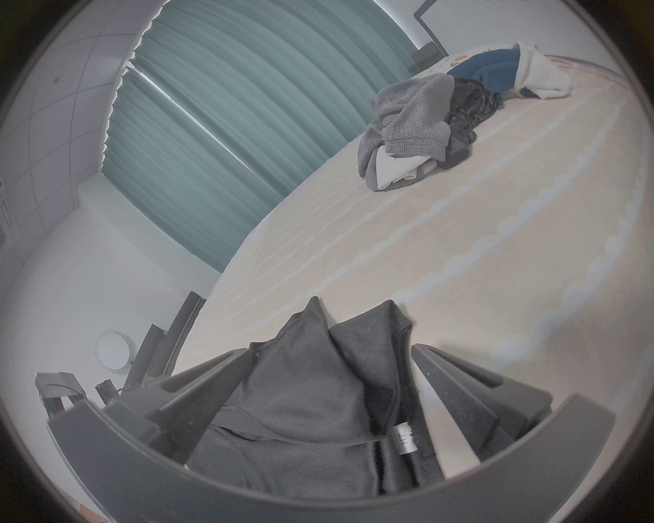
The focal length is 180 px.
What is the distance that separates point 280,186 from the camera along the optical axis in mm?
1546

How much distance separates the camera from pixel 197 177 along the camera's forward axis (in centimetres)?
146.0

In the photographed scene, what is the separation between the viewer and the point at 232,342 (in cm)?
33.4

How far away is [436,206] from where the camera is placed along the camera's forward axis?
0.18 meters

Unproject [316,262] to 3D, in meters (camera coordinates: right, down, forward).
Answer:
(-0.016, 0.001, 0.290)

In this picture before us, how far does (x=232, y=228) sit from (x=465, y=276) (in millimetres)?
2186

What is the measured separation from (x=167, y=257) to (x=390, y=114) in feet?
9.14

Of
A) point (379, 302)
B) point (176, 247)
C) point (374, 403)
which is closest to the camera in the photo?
point (374, 403)

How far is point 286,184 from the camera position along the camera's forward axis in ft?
5.03

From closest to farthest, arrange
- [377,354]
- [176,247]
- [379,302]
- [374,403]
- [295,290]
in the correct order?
1. [374,403]
2. [377,354]
3. [379,302]
4. [295,290]
5. [176,247]

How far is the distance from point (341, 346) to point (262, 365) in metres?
0.13

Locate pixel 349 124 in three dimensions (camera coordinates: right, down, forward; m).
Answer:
(0.183, -1.073, 1.158)

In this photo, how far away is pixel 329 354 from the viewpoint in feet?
0.51

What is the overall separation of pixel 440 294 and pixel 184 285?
272.5cm

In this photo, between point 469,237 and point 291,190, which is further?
point 291,190

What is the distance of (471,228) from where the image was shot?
5.16 inches

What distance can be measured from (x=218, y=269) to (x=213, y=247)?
17.26 inches

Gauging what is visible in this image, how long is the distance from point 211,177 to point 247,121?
0.68 meters

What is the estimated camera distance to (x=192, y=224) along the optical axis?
1844mm

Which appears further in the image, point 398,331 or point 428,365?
point 398,331

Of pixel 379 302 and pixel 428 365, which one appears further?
pixel 379 302

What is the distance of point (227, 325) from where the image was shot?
0.43 m

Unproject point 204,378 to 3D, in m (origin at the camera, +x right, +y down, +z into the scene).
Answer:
(-0.049, 0.047, 0.054)
